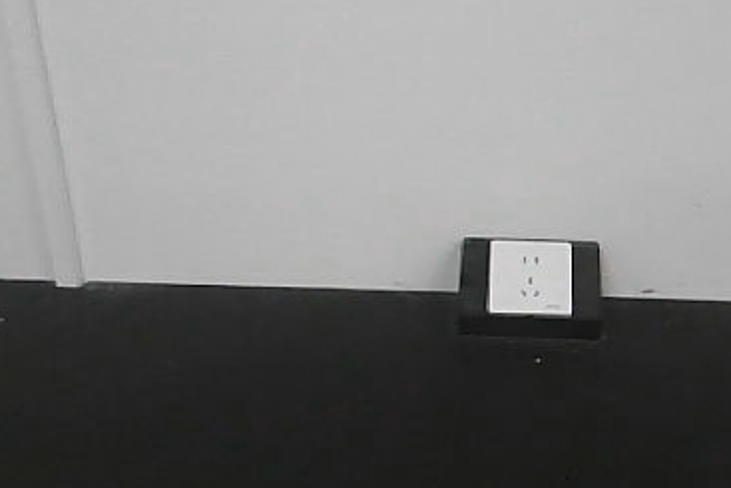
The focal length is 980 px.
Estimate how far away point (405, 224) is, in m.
1.053
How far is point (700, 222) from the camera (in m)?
1.026
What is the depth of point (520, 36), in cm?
96.0
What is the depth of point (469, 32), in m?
0.961
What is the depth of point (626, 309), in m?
1.058
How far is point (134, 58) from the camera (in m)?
0.995
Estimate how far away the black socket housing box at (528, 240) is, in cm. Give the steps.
Physical span ~ 14.5 cm
Opposite edges: (461, 240), (596, 240)
Span in the image = 596 - 461 = 135 px
Depth = focal length * physical span / span in the image = 980 * 14.5 / 135 = 105.3 cm
